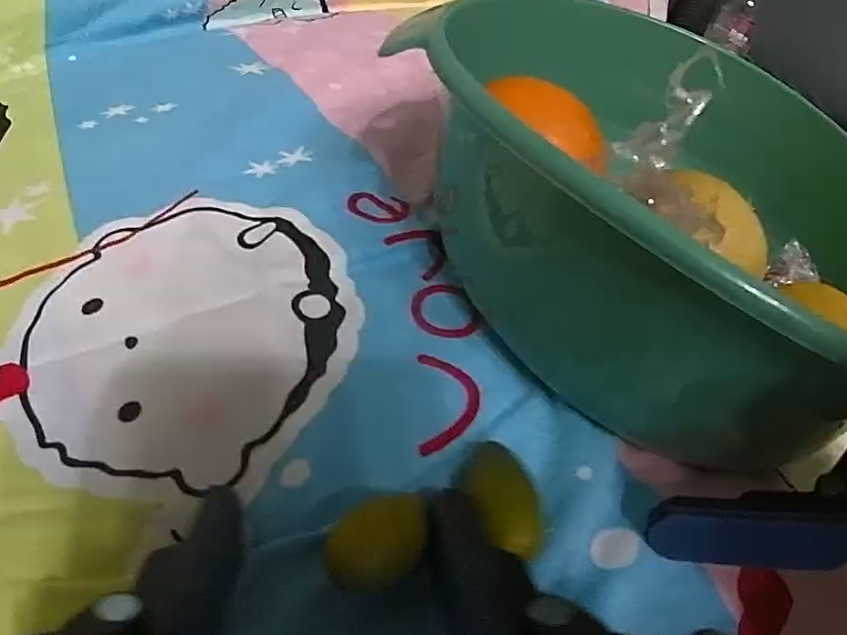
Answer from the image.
Estimate how far from the lens the small green oval fruit at (373,546) is. (Unit: inches) -> 4.1
Estimate how far from the lens the green bowl is. (Unit: inches) -> 4.1
Estimate how far from the lens the lemon at (743,242) is. (Unit: inches) -> 5.3
Estimate how far from the lens the colourful cartoon quilt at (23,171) is. (Unit: inches) -> 7.9
Give your best guess for how wide the small green oval fruit at (373,546) is. (Unit: inches) -> 0.8
